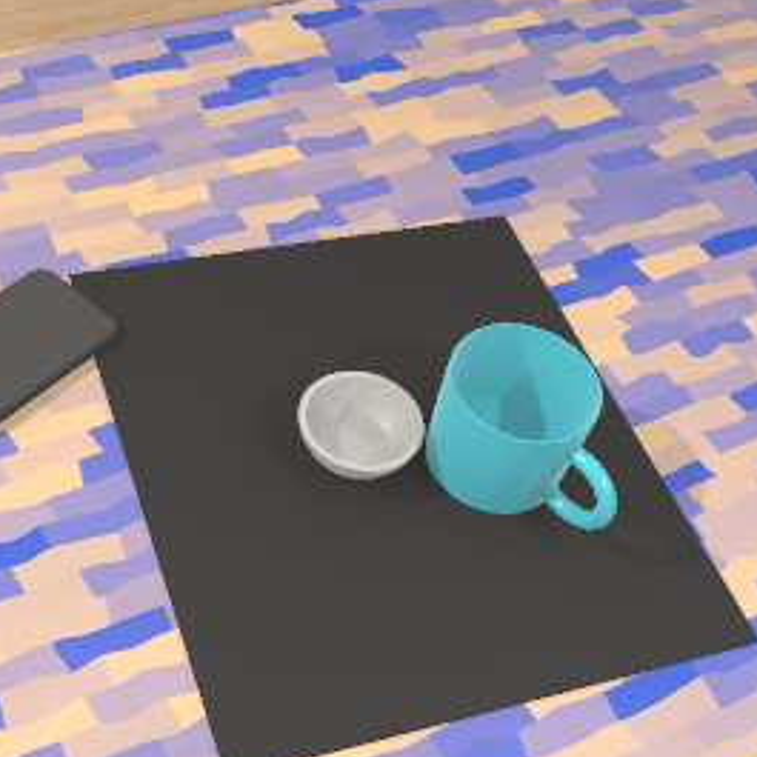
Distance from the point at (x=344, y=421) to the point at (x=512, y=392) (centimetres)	10.2
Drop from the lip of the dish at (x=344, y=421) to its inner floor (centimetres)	2.1
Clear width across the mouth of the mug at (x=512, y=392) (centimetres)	8.1
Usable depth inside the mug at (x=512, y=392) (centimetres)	5.9
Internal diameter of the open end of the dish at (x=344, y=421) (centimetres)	6.2
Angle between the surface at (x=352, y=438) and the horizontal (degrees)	0
